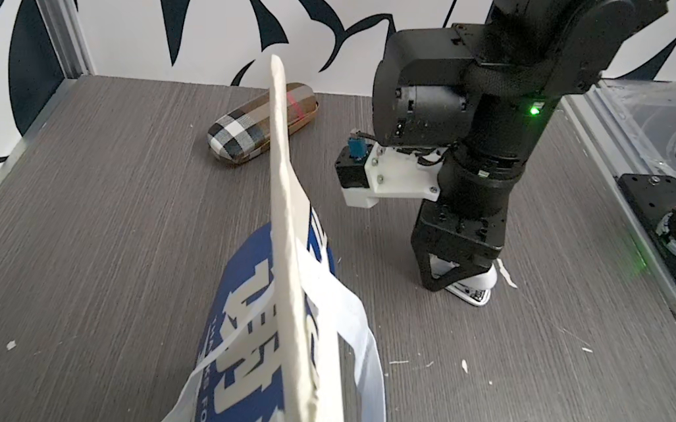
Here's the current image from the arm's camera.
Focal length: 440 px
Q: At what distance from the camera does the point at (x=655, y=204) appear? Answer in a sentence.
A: Looking through the camera, the point at (x=655, y=204) is about 52.8 cm away.
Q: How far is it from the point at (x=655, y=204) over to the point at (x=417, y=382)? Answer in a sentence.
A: The real-world distance between the point at (x=655, y=204) and the point at (x=417, y=382) is approximately 35.5 cm.
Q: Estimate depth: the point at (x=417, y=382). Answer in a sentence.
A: Seen from the camera, the point at (x=417, y=382) lies at a depth of 37.6 cm.
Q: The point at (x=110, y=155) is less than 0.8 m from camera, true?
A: Yes
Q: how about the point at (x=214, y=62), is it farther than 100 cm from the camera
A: No
